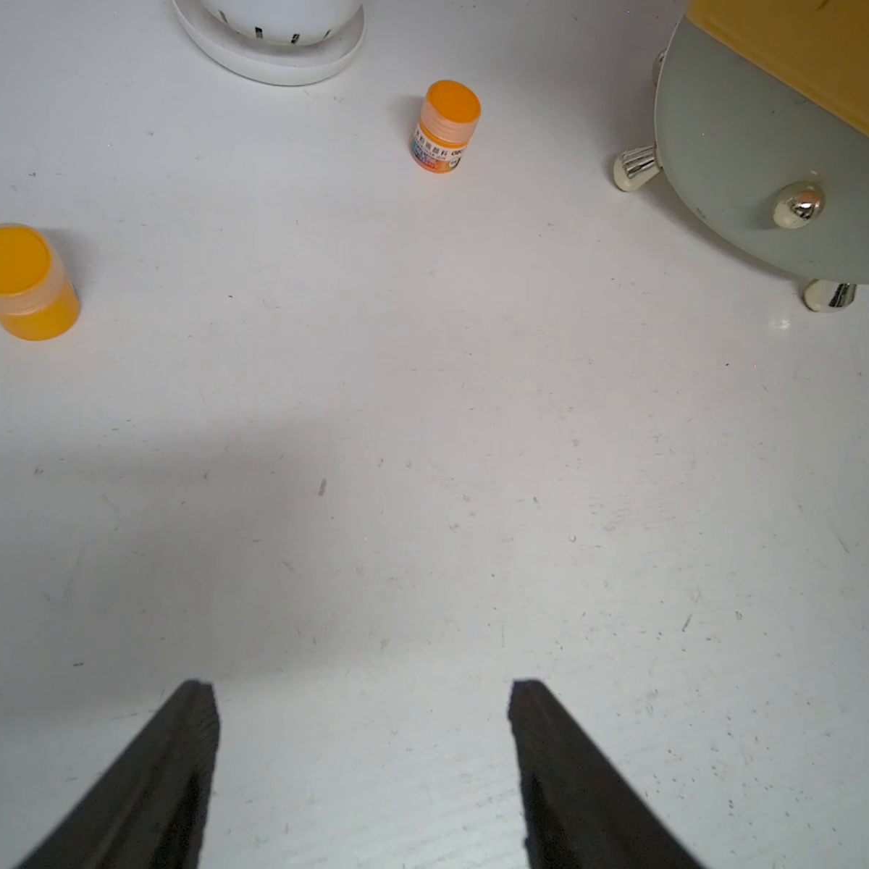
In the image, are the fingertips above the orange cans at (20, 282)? No.
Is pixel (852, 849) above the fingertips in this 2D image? No.
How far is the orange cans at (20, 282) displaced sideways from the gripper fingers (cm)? That's 13.4 cm left.
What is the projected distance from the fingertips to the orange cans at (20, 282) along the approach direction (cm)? I'd say 13.1 cm.
